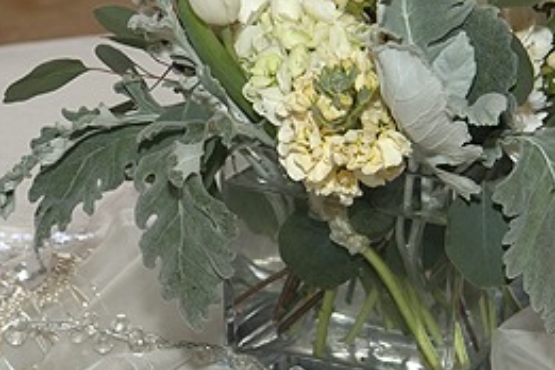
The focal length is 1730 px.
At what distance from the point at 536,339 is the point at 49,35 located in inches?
44.9

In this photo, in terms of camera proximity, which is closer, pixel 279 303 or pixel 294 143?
pixel 294 143

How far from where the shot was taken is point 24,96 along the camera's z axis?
0.99 metres

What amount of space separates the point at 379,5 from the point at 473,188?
10 cm

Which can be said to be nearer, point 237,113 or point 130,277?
point 237,113

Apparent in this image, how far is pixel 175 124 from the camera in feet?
2.98

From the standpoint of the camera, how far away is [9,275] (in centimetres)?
116

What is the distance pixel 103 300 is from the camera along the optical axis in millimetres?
1090

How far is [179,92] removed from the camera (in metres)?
0.94

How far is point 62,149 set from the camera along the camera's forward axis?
93 cm

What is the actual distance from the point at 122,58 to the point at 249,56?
0.10 meters

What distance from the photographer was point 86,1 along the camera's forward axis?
1988 millimetres

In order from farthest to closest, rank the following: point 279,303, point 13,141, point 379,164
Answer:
point 13,141
point 279,303
point 379,164

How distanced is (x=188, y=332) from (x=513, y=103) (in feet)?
0.93

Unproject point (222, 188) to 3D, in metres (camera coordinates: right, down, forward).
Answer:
(-0.03, 0.00, 0.95)

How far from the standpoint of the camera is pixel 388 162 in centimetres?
83

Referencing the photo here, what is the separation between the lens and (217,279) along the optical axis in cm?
89

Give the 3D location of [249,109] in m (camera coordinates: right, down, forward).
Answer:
(-0.01, -0.04, 0.91)

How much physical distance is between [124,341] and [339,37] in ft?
0.91

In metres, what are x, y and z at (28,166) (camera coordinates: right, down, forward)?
(-0.13, -0.01, 0.94)

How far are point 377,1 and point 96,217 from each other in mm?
422

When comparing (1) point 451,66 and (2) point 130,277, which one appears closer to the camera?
(1) point 451,66

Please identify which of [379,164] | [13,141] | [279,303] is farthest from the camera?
[13,141]
